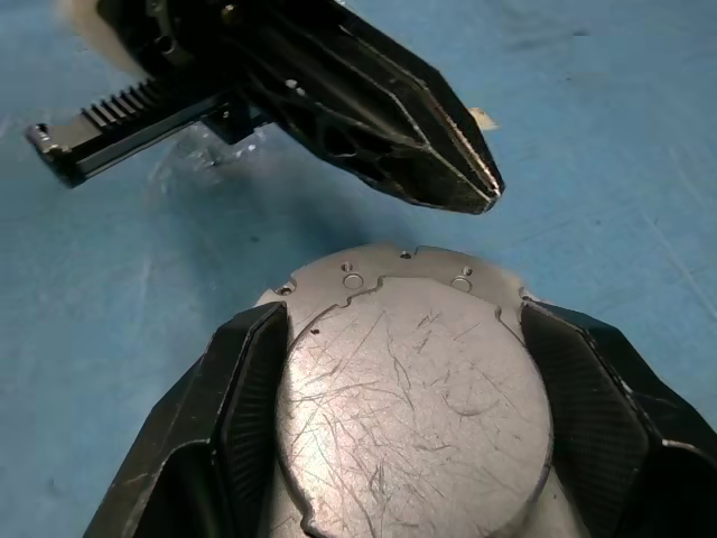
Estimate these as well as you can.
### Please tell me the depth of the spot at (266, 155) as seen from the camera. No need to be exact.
8 inches

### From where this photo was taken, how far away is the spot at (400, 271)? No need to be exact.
4 inches

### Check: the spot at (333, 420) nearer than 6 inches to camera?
Yep

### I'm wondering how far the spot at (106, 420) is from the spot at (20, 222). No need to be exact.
4 inches

